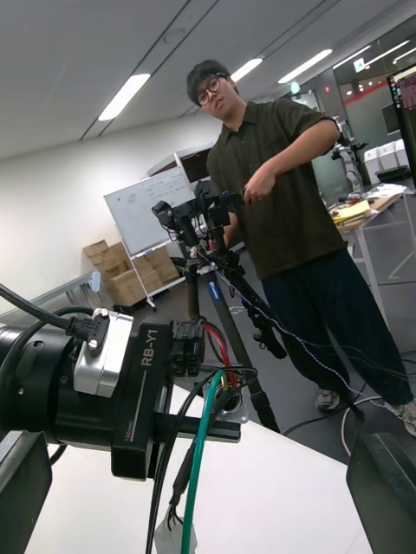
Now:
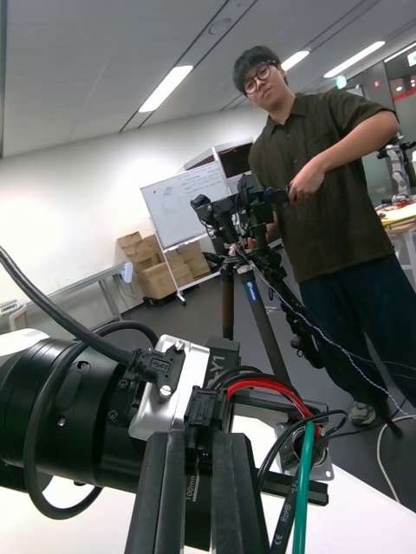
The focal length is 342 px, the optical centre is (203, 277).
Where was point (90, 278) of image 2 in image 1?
[56, 289]
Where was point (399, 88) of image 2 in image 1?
[349, 92]
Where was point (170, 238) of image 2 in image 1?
[137, 245]
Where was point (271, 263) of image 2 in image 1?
[230, 263]
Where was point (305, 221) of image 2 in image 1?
[262, 221]
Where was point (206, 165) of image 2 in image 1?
[169, 171]
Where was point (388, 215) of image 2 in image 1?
[341, 212]
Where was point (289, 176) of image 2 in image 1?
[244, 179]
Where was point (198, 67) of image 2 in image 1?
[156, 75]
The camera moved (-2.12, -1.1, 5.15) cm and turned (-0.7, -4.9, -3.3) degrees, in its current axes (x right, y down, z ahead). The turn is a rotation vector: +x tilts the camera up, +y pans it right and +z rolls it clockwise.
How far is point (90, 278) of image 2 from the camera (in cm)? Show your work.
Same point in image 1: (56, 289)
Lens distortion: small
With the camera's turn undone = (56, 289) rotated by (0.7, 4.9, 3.3) degrees = (89, 277)
Parallax in x = 89 - 90 = -1 px, too small to triangulate
Estimated depth ~ 466.2 cm
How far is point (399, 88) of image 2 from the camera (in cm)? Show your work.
Same point in image 1: (349, 92)
Lens distortion: small
With the camera's turn undone = (349, 92) rotated by (0.7, 4.9, 3.3) degrees = (397, 88)
Parallax in x = 397 - 399 = -2 px, too small to triangulate
Estimated depth ~ 477.1 cm
